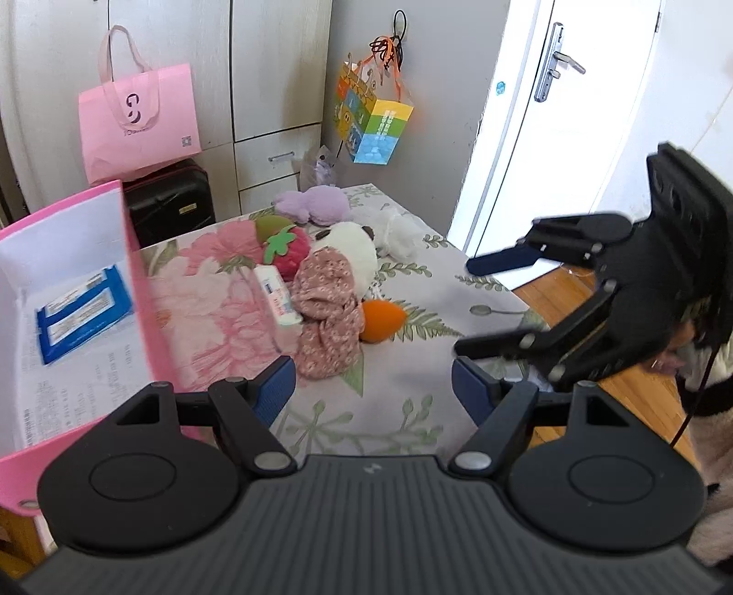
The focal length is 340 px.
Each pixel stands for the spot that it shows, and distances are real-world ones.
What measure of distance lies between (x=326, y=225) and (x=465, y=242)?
588 millimetres

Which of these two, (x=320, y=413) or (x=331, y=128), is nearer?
(x=320, y=413)

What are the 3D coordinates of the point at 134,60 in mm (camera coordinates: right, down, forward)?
(-615, -581, 585)

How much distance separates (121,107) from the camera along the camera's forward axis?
58.5 centimetres

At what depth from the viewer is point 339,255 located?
0.992 ft

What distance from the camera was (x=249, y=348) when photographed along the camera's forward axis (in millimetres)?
301

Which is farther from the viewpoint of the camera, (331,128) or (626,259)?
(331,128)

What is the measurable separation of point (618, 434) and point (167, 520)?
0.091 metres

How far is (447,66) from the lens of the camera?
660 millimetres

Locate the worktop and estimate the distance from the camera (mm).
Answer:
(412, 292), 385 mm

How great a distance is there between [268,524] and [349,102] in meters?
0.960

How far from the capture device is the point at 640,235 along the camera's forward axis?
0.175 metres

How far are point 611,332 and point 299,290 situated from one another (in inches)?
9.33

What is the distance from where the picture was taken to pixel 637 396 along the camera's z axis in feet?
3.476

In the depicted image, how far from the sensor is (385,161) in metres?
0.896

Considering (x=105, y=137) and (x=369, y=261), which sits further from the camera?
(x=105, y=137)

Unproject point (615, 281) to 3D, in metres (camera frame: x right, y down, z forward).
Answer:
(0.143, -0.001, 0.162)

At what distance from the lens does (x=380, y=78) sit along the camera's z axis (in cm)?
76.3
